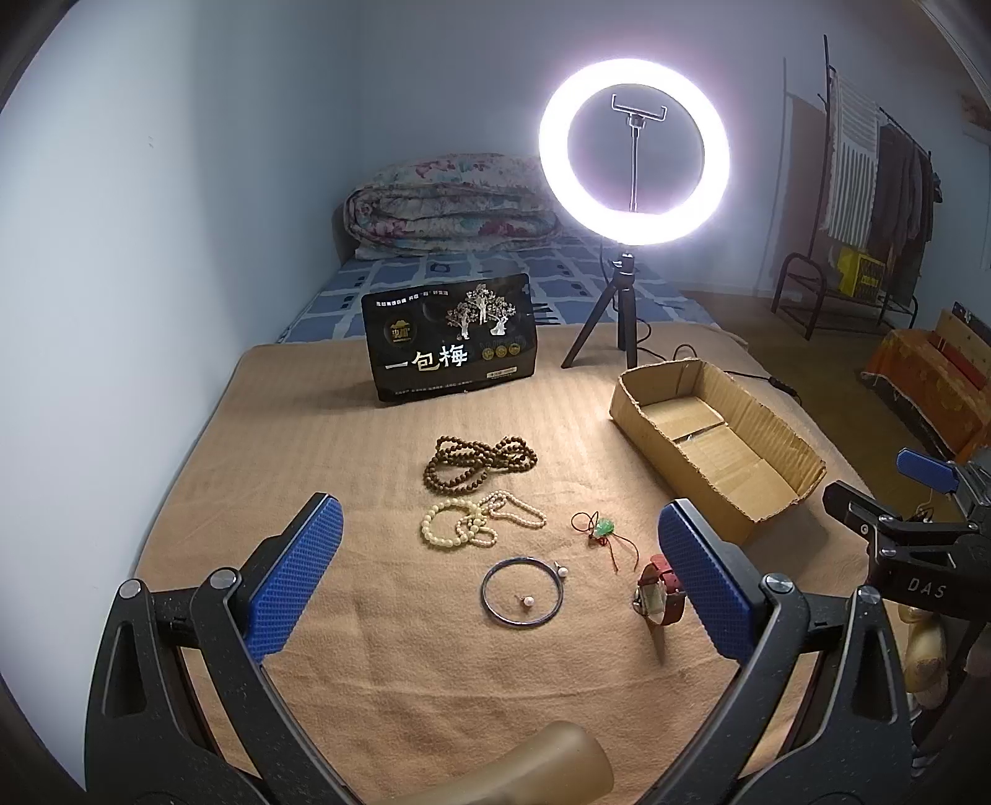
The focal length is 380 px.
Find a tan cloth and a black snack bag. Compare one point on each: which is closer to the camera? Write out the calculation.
Tan cloth: pixel (394, 669), depth: about 23.7 cm
Black snack bag: pixel (452, 336), depth: about 51.2 cm
Compare the depths: 23.7 < 51.2
Closer: tan cloth
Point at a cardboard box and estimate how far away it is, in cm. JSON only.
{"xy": [720, 448], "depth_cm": 43.0}
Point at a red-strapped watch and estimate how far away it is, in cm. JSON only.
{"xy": [658, 599], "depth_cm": 26.9}
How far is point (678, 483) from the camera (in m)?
0.37
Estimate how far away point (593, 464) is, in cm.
42.6
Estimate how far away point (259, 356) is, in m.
0.60
